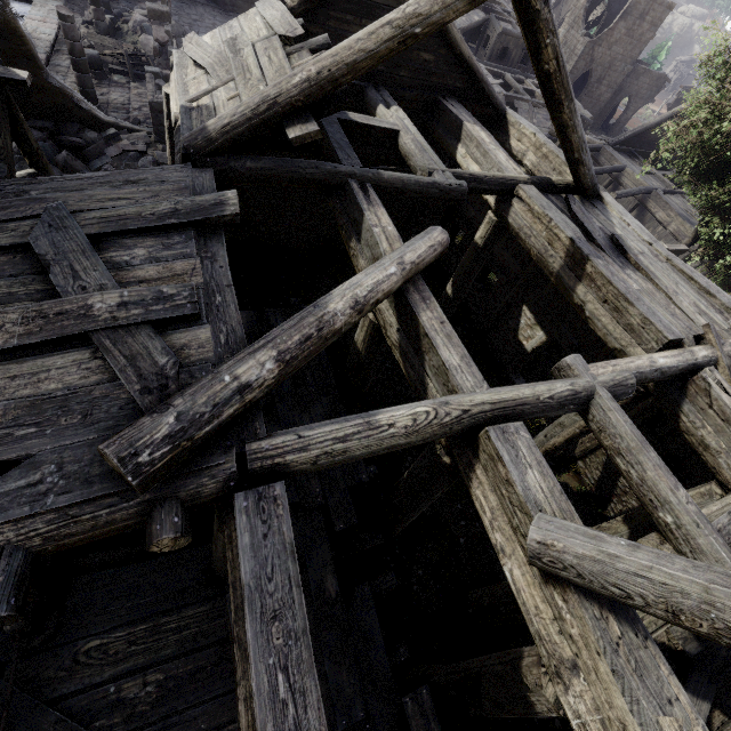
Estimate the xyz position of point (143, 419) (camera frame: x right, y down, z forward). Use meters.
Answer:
(-1.55, 0.38, 2.54)

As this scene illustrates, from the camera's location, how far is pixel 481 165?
8.76 m

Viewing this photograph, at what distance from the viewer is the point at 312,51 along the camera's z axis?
20.6ft

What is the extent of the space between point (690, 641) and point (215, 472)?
7946 millimetres

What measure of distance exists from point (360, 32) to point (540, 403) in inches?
212

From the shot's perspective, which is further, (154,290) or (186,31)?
(186,31)

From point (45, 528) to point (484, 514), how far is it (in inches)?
147

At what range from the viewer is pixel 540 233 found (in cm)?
744

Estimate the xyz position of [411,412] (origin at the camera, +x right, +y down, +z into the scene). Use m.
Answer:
(0.44, 0.46, 3.51)

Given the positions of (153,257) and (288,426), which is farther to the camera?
(288,426)

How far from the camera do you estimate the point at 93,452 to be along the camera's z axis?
9.21ft

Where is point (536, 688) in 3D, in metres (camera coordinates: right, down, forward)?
(1.57, 2.97, 3.36)

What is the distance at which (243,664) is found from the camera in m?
2.60

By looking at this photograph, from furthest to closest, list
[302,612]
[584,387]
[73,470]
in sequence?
[584,387]
[73,470]
[302,612]

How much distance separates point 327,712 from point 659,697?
12.1ft

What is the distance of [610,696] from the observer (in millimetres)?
2758

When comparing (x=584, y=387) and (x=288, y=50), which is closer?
(x=584, y=387)

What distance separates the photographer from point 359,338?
605cm

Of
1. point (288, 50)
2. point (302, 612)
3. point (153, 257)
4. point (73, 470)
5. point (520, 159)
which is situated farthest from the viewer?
point (520, 159)

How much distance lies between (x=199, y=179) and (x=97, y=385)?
3292mm

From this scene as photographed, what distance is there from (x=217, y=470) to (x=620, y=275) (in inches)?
279

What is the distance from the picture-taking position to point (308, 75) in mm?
4980

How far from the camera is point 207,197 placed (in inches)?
179
